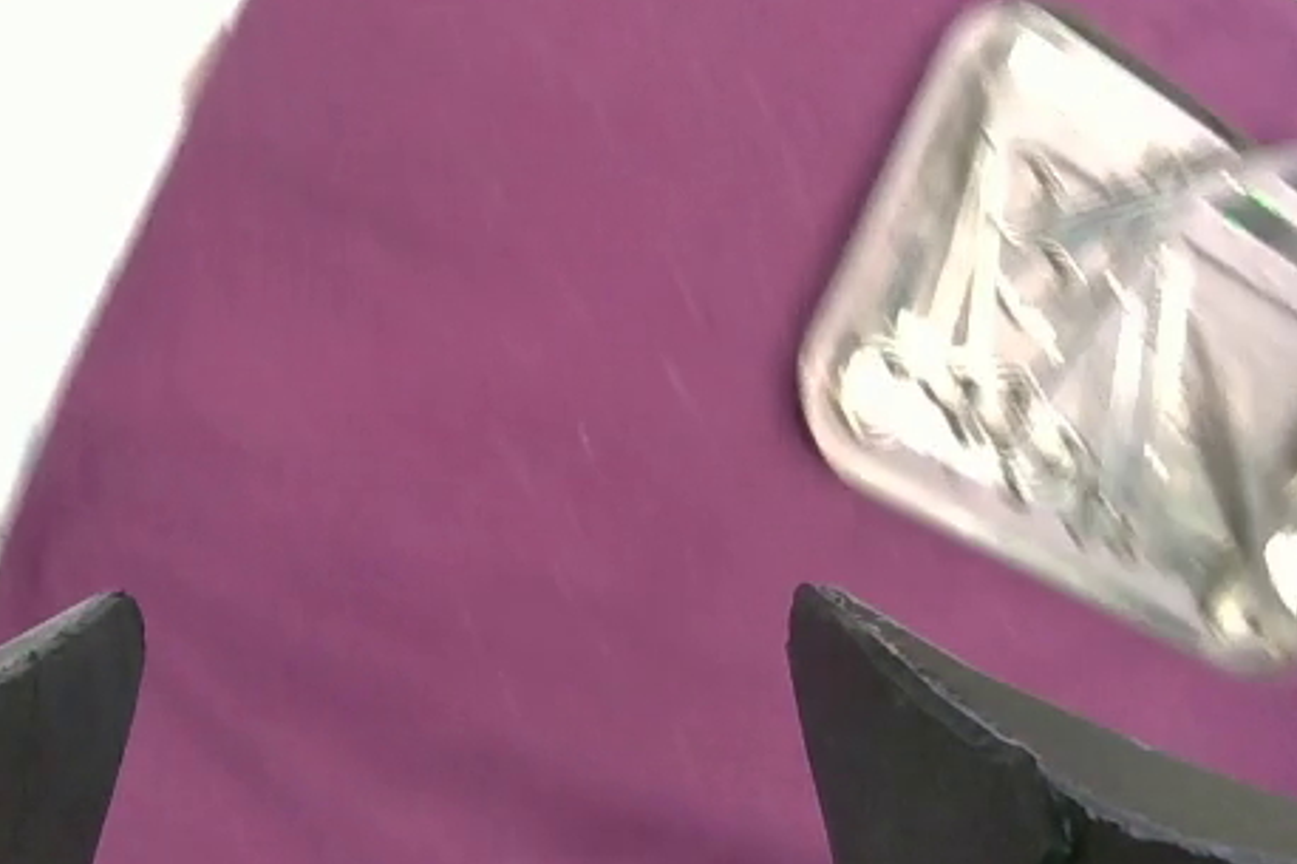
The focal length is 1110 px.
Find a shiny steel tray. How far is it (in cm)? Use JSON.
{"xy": [1105, 347], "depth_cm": 37.9}
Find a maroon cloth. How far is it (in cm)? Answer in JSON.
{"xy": [443, 468], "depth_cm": 32.5}
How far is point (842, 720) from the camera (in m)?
0.125
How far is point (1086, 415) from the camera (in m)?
0.381
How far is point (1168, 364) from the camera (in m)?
0.388
